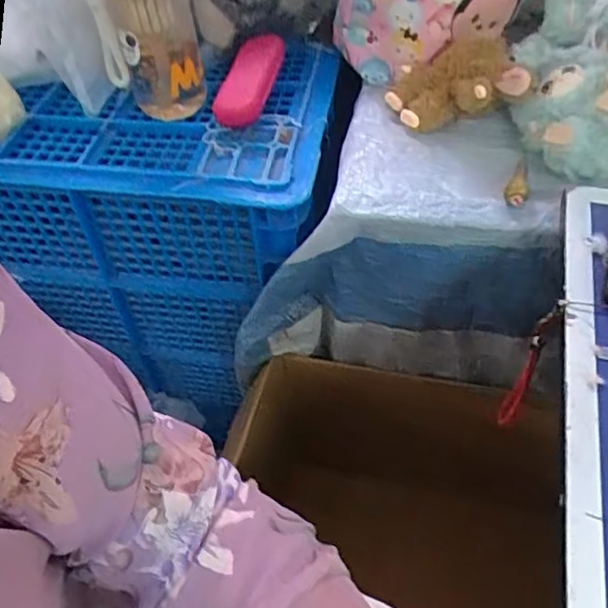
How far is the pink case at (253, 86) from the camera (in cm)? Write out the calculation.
Edges: (270, 34), (228, 127)
Actual size ≈ 10.8 cm
Size in the image = √((270 − 228)² + (127 − 34)²) = 102 px
Focal length ≈ 620 px
Distance = focal length × actual size ÷ size in the image = 620 × 10.8 ÷ 102 = 65.6 cm
